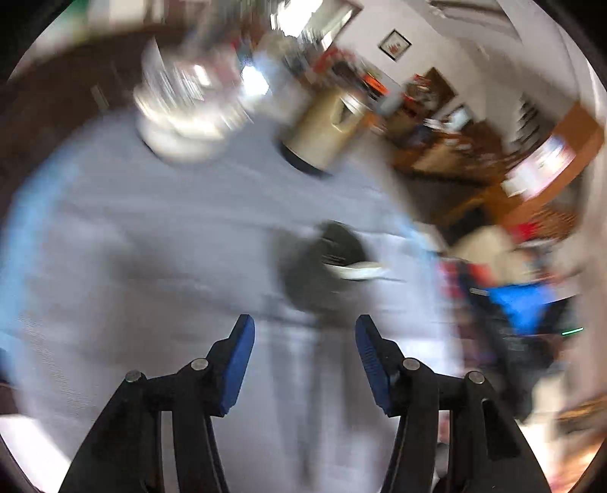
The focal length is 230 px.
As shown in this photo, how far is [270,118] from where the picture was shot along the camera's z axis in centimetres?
54.9

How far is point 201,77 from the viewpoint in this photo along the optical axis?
0.22m

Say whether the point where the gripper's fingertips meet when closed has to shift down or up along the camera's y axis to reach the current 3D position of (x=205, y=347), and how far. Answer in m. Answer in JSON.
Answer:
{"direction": "down", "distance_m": 0.057}

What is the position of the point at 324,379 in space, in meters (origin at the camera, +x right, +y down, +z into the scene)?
(0.028, 0.154, 0.273)

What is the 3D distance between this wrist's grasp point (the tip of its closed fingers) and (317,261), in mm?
116

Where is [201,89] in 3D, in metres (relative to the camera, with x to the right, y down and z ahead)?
(-0.135, -0.228, 0.227)

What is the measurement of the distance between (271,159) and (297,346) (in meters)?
0.36

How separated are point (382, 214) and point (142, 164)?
56.4cm

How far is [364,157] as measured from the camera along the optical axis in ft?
8.47

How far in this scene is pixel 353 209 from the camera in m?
0.52

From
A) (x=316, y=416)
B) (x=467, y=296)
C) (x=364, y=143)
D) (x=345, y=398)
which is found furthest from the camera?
(x=364, y=143)

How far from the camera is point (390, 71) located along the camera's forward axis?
308.9 cm

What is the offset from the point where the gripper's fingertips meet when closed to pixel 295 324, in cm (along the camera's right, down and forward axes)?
(-0.9, 4.8, 16.2)

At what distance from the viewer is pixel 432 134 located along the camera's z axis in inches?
92.39

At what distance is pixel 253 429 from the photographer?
197mm

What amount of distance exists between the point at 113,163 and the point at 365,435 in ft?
1.79

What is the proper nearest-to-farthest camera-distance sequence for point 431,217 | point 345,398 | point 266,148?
point 345,398 → point 266,148 → point 431,217

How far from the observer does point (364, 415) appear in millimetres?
274

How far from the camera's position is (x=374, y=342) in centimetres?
9.4

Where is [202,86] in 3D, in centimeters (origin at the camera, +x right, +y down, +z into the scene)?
(-13.4, -23.2, 22.5)

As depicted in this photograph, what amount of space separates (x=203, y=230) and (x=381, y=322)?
1.059 ft

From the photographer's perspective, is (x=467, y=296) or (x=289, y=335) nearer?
(x=467, y=296)

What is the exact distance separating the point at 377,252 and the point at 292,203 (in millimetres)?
211

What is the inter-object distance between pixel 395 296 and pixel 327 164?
12.51 inches

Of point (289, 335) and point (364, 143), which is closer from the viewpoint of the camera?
point (289, 335)

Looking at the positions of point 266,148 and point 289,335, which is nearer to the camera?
point 289,335

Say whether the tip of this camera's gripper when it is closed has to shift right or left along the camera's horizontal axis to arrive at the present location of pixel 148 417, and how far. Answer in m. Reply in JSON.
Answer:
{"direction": "left", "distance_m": 0.049}
